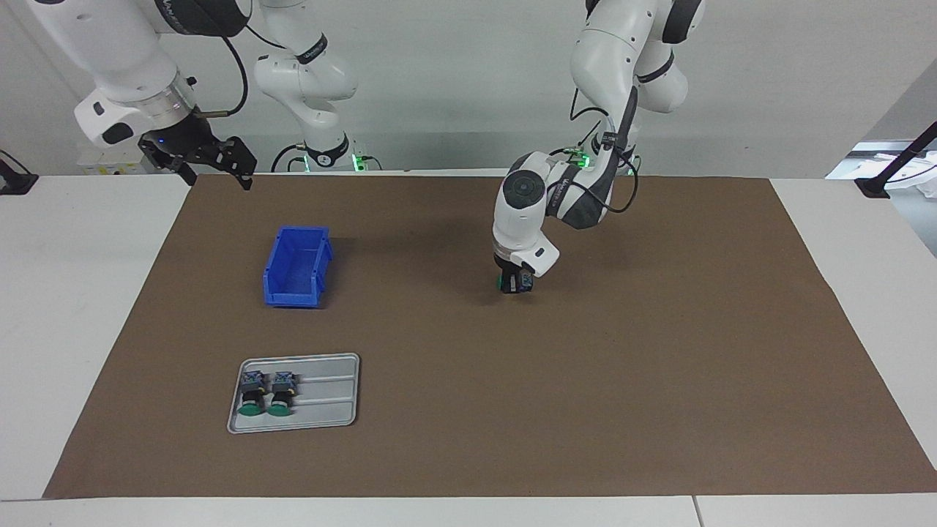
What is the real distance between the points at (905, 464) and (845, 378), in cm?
16.7
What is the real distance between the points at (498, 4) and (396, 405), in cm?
129.4
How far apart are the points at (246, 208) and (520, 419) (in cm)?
85.9
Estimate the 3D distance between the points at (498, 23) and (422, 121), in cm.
48.0
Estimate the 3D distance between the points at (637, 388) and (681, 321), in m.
0.200
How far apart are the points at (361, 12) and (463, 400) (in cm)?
129.3
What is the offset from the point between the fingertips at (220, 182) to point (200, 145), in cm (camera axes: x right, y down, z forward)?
3.5, -3.1, -11.2
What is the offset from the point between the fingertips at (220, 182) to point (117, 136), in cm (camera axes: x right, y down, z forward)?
-1.8, -2.1, -19.1
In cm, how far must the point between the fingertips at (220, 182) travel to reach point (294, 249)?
35.9
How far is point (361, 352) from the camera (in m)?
0.936
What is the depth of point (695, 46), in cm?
161.8
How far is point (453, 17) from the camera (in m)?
1.502
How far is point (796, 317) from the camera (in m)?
1.008
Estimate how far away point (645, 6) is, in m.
0.733
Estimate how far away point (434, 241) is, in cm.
111.3
